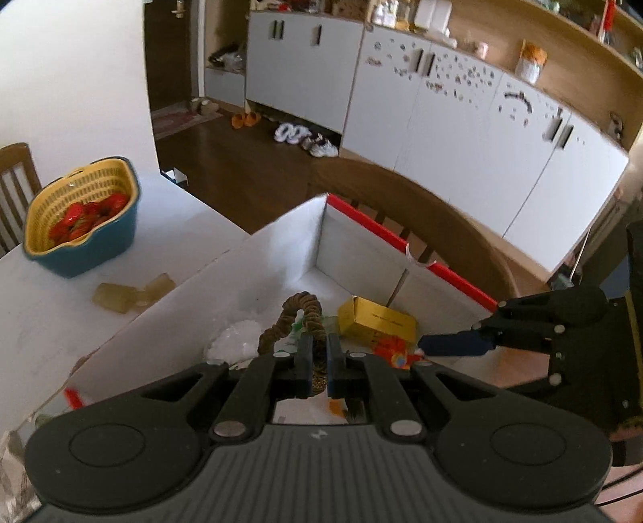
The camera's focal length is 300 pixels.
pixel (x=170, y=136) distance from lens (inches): 81.2
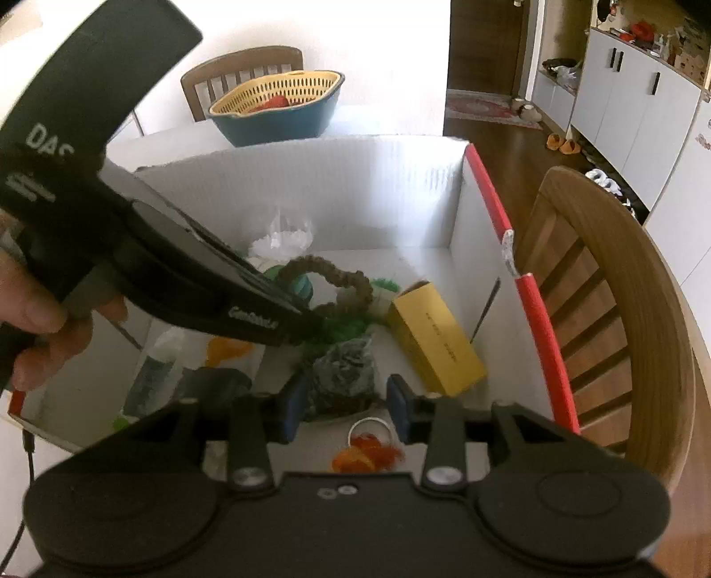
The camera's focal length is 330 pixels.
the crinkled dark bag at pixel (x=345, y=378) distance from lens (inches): 7.9
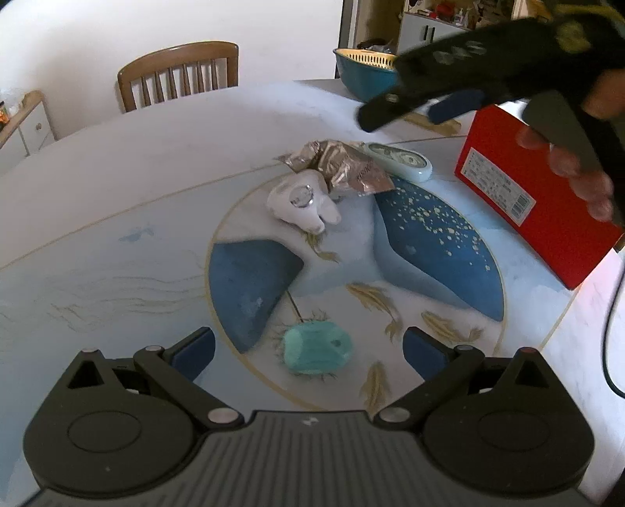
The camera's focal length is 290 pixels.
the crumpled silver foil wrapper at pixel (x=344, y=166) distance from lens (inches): 9.0
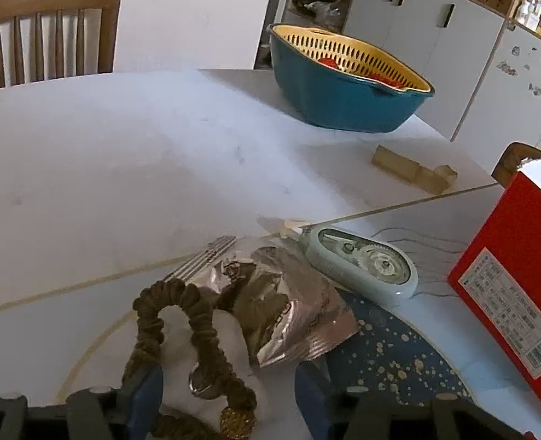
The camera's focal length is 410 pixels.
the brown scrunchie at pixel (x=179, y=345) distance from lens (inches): 6.7
